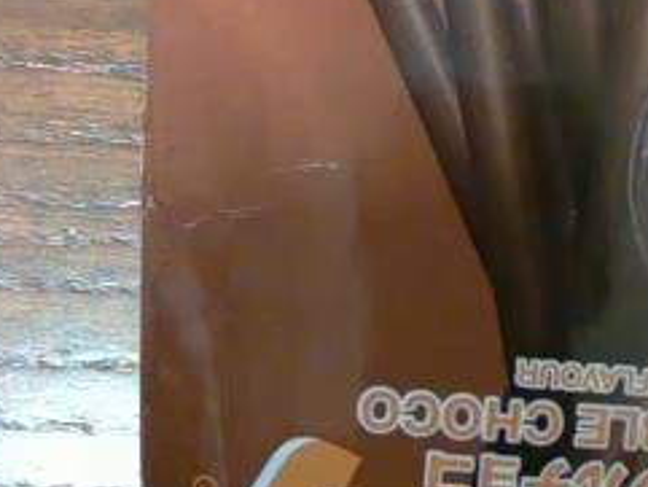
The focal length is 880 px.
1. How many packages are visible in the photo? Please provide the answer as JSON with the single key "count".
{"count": 1}
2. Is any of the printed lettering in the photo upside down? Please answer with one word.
Yes
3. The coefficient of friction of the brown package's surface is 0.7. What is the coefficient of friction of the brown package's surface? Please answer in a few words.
It is 0.7.
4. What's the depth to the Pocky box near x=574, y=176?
I'd estimate 0.068 m.
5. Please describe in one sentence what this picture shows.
The picture is a blurry close-up of a brown and black snack package with upside-down lettering, lying on a surface with a wood-grain appearance.
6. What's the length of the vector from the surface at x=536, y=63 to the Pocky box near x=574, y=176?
Just about 0.010 m.
